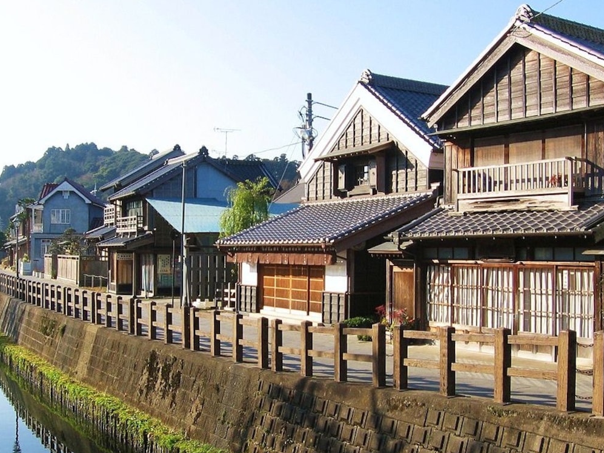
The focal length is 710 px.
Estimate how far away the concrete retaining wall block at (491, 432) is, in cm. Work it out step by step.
Edges: (479, 432), (501, 432)
Real size ≈ 27.3 cm
Apparent size = 501 - 479 = 22 px
Distance = focal length · real size / apparent size = 710 · 27.3 / 22 = 881.0 cm
